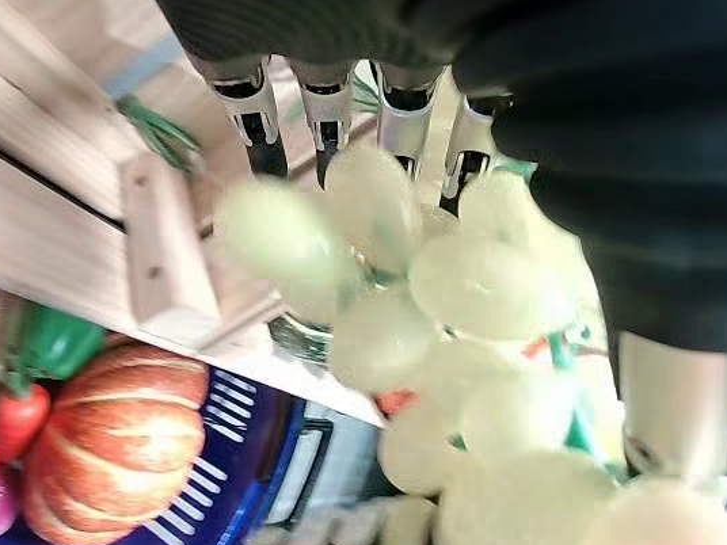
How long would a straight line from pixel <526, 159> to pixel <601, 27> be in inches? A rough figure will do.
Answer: 1 inch
